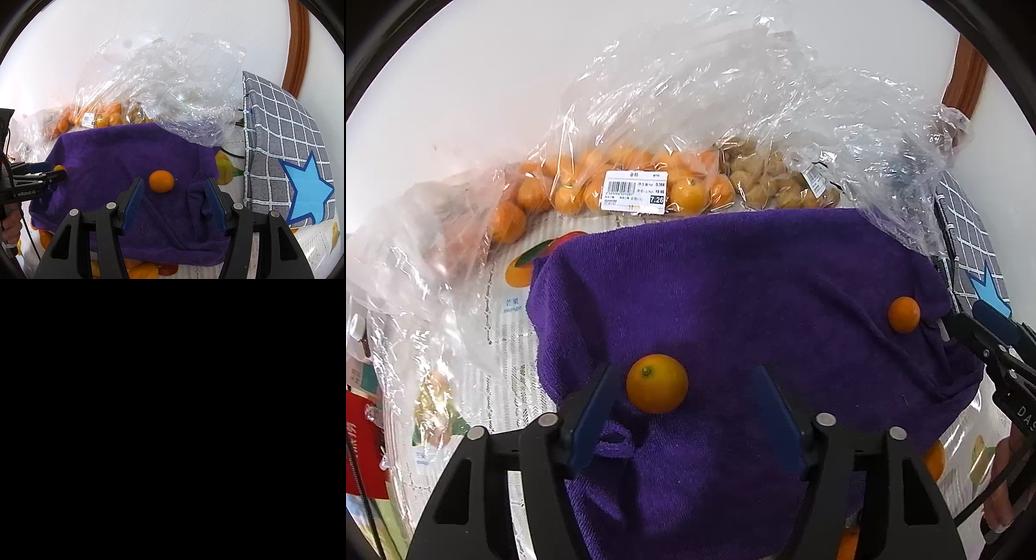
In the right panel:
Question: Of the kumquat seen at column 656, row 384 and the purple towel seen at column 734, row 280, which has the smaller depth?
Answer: The kumquat.

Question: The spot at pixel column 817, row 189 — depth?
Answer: About 220mm.

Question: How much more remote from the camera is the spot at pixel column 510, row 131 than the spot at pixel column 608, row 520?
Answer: About 108mm.

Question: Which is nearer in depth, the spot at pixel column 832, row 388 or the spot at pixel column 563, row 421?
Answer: The spot at pixel column 563, row 421.

